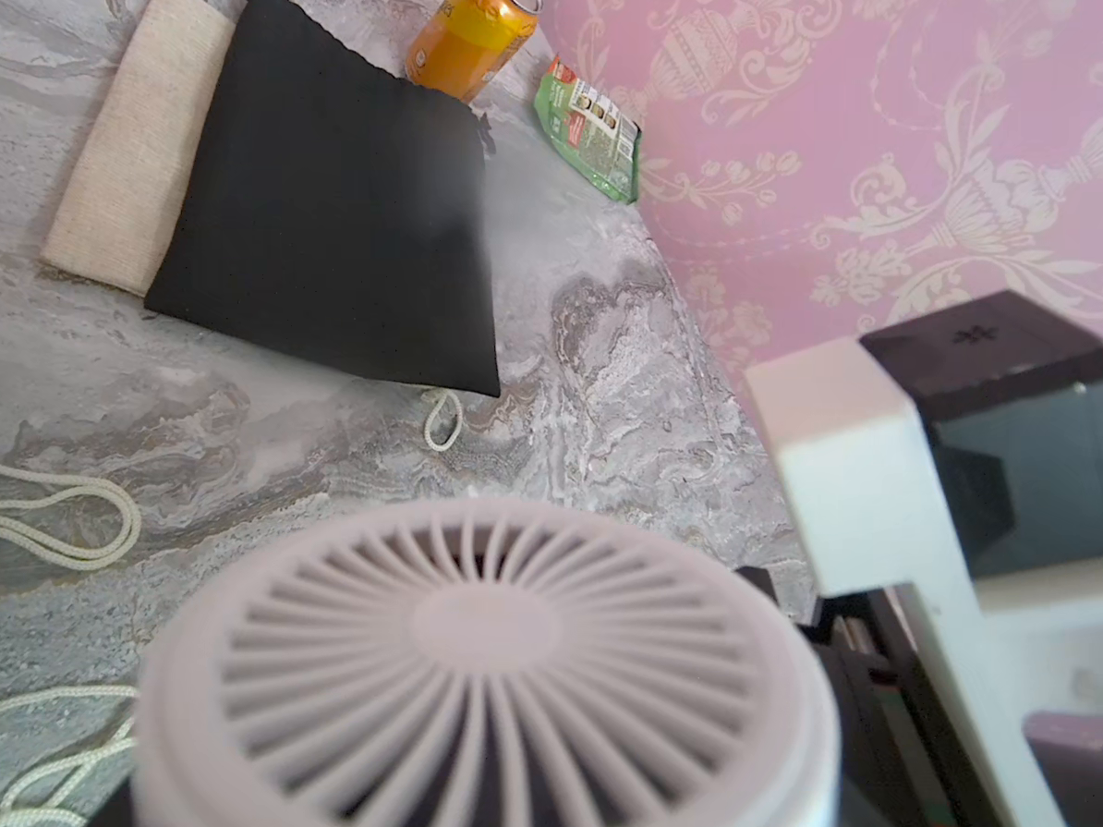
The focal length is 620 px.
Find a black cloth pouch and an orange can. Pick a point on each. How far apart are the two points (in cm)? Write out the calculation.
Black cloth pouch: pixel (325, 257), depth ≈ 38.3 cm
Orange can: pixel (485, 22), depth ≈ 46.3 cm
Difference in the image plane ≈ 19.8 cm
Depth difference = 46.3 - 38.3 = 8.0 cm
Total distance = √(difference in the image plane² + depth difference²) = √(19.8² + 8.0²) = 21.4 cm
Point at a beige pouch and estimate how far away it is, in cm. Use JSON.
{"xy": [110, 234], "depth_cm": 31.5}
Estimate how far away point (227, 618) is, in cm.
7.2
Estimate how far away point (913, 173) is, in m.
0.597
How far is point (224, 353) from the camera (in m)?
0.340
